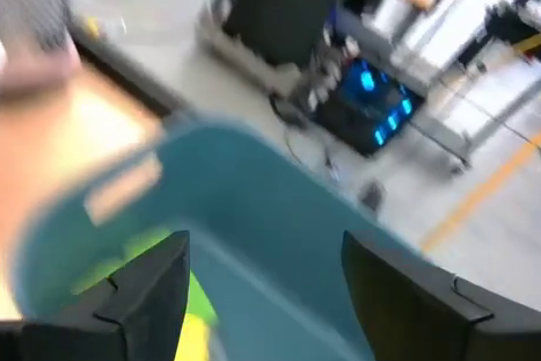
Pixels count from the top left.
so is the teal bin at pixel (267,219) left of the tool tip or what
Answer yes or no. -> no
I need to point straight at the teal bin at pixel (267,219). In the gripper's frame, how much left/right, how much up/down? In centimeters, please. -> right 1.0 cm and down 3.9 cm
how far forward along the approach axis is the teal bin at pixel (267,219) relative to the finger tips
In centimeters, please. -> 9.6 cm
